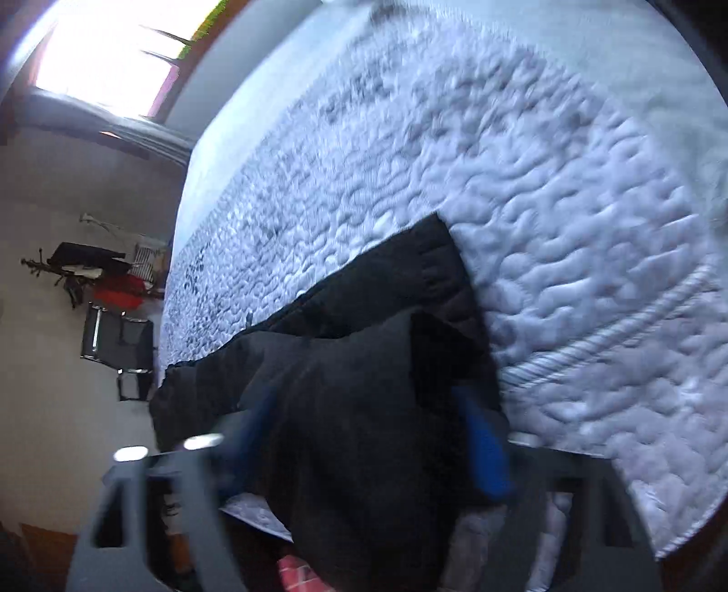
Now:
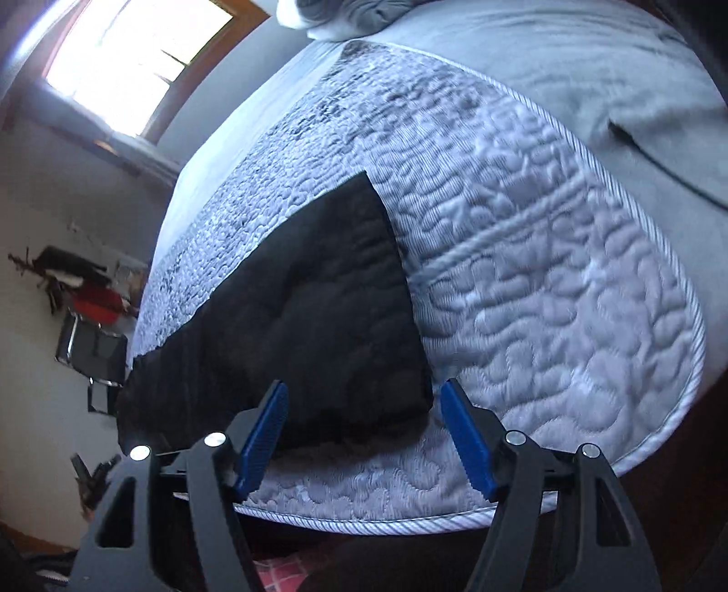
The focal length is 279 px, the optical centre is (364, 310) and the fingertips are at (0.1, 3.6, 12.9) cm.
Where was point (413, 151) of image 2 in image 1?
[518, 183]
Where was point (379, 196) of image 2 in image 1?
[474, 247]
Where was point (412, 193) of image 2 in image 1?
[522, 254]
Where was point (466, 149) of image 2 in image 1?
[594, 205]
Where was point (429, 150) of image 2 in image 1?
[542, 188]
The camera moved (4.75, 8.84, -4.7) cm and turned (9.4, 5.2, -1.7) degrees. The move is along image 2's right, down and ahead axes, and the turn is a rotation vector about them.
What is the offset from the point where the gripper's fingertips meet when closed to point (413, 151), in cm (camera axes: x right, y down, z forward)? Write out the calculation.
In image 1: (518, 183)
Lens distortion: significant, but it mostly cancels in the depth
With the camera's turn undone = (518, 183) rotated by (-9.4, -5.2, 1.7) degrees = (482, 243)
Parallax in y = 243 − 151 = 92 px
Pixels from centre = 243 − 310 = -67 px
Depth = (focal length × move down − pixels from centre × move ahead) ÷ parallax = (279 × 8.84 − (-67) × (-4.7)) ÷ 92 = (2466.36 − 314.9) ÷ 92 = 2151.46 ÷ 92 = 23.4 cm
Right of the camera ≈ 4.7 cm
Down from the camera ≈ -15.2 cm
Offset = (right, down, depth) − fingertips = (4.7, -15.2, 23.4) − (0.1, 3.6, 12.9) = (4.6, -18.8, 10.5) cm
Would the fingertips close on that exact spot? no
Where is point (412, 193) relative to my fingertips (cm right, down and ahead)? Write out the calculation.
In image 1: (522, 254)
Lens distortion: significant, but it mostly cancels in the depth
With the camera's turn undone = (522, 254) rotated by (-9.4, -5.2, 1.7) degrees = (489, 306)
Parallax in y = 306 − 193 = 113 px
Pixels from centre = 306 − 310 = -4 px
Depth = (focal length × move down − pixels from centre × move ahead) ÷ parallax = (279 × 8.84 − (-4) × (-4.7)) ÷ 113 = (2466.36 − 18.8) ÷ 113 = 2447.56 ÷ 113 = 21.7 cm
Right of the camera ≈ 4.1 cm
Down from the camera ≈ -9.8 cm
Offset = (right, down, depth) − fingertips = (4.1, -9.8, 21.7) − (0.1, 3.6, 12.9) = (4.0, -13.4, 8.8) cm
Would the fingertips close on that exact spot? no
